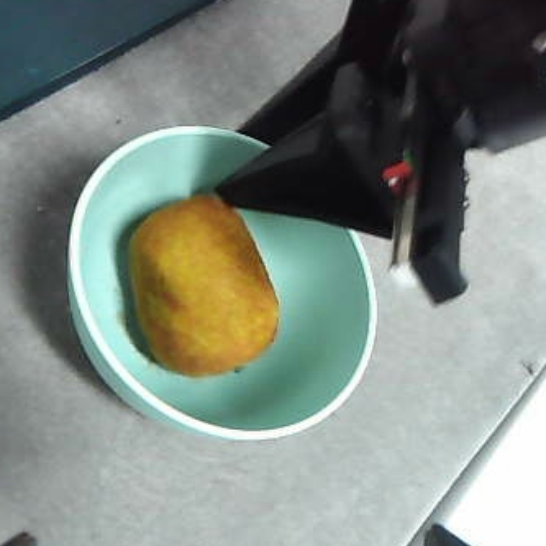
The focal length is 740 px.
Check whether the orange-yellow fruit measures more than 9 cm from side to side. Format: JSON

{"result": false}

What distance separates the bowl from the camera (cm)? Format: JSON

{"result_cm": 29.7}

